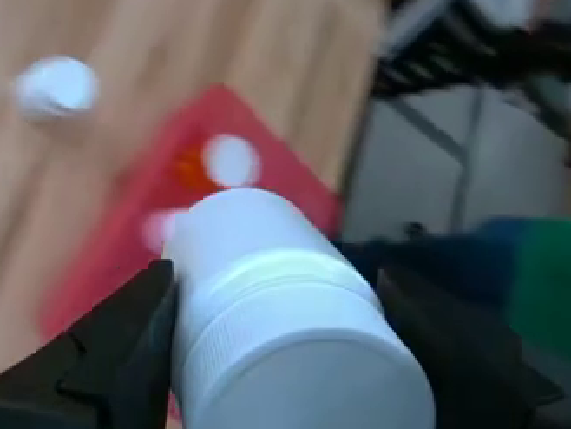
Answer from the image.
Quick check: width of the white cap near (54, 85)?
Answer: about 40 mm
